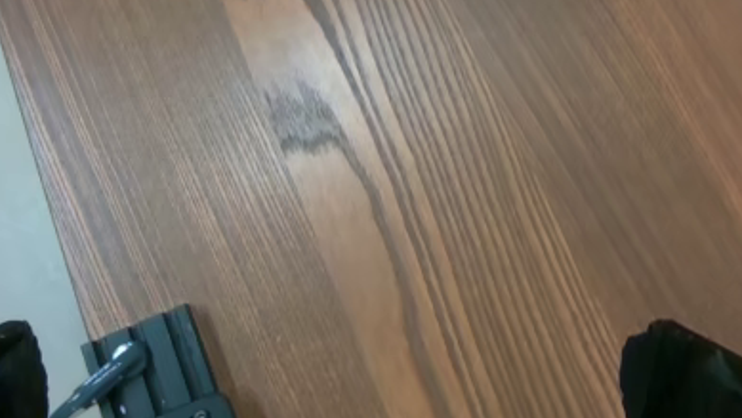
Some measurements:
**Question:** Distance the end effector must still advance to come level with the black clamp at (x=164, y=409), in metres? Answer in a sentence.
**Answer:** The black clamp at (x=164, y=409) is 0.164 m ahead.

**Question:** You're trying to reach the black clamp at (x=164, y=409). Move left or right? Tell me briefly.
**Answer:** Left, as far as I can tell.

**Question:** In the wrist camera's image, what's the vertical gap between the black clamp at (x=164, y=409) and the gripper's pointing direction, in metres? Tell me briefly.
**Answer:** Should be 0.207 m down.

